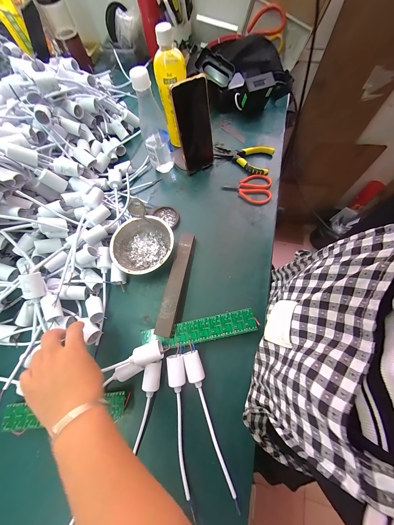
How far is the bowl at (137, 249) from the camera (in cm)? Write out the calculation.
Opposite edges: (109, 244), (174, 244)
Real size across the line of sight ≈ 13.5 cm
Size in the image = 174 − 109 = 65 px
Focal length ≈ 190 px
Depth = focal length × real size / size in the image = 190 × 13.5 / 65 = 39.5 cm
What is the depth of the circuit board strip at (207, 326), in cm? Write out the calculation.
Opposite edges: (141, 343), (256, 319)
Real size across the line of sight ≈ 20.9 cm
Size in the image = √((256 − 141)² + (343 − 319)²) = 117 px
Depth = focal length × real size / size in the image = 190 × 20.9 / 117 = 33.9 cm
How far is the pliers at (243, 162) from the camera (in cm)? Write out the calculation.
Opposite edges: (213, 149), (274, 152)
Real size across the line of sight ≈ 15.4 cm
Size in the image = √((274 − 213)² + (152 − 149)²) = 61 px
Depth = focal length × real size / size in the image = 190 × 15.4 / 61 = 48.0 cm
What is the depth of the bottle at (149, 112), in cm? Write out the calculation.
Opposite edges: (140, 65), (163, 173)
Real size across the line of sight ≈ 24.3 cm
Size in the image = √((163 − 140)² + (173 − 65)²) = 110 px
Depth = focal length × real size / size in the image = 190 × 24.3 / 110 = 42.0 cm
